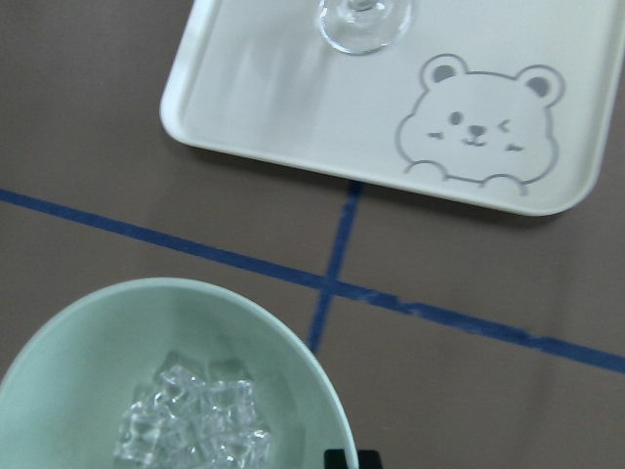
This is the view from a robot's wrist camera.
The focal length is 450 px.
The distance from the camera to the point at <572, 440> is 278 millimeters.
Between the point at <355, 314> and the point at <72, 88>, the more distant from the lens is the point at <72, 88>.
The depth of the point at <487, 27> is 331 millimeters.
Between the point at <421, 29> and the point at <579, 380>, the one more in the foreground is the point at <579, 380>.
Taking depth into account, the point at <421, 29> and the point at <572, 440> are 300 millimeters apart.
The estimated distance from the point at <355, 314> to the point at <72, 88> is 326 millimeters.
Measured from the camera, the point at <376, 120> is 338 millimeters away.
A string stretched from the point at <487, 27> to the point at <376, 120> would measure 105 millimeters.
